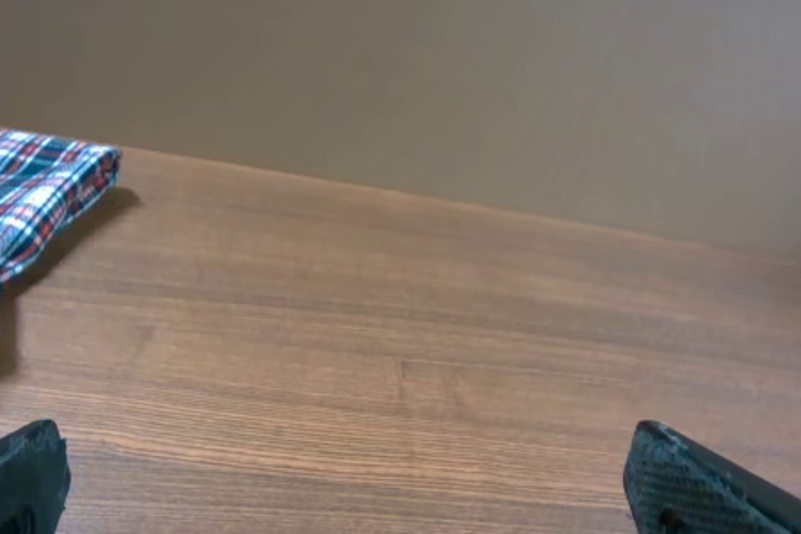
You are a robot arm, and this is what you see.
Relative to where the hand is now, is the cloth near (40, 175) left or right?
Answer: Left.
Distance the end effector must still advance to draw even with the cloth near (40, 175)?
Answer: 340 millimetres.
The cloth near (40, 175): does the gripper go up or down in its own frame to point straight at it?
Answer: Down.
